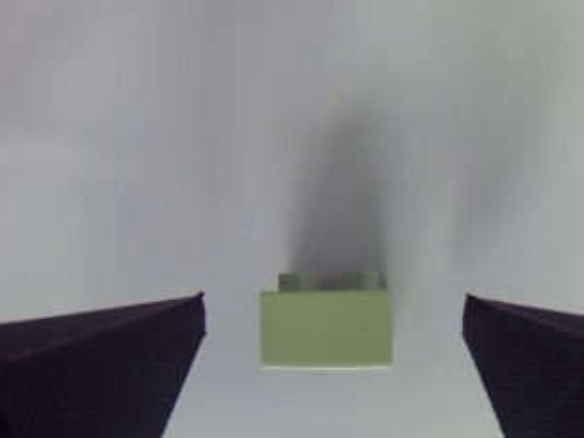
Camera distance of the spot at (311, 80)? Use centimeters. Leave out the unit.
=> 14.2
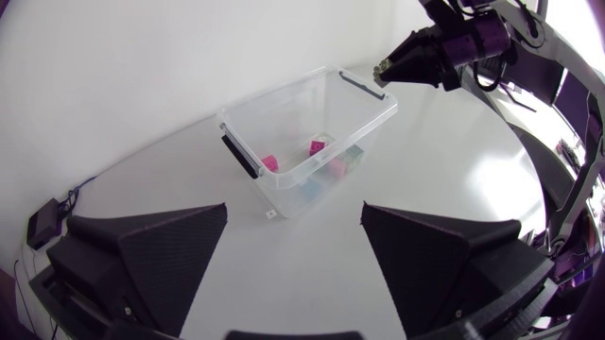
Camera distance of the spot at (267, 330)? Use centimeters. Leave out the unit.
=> 25.9
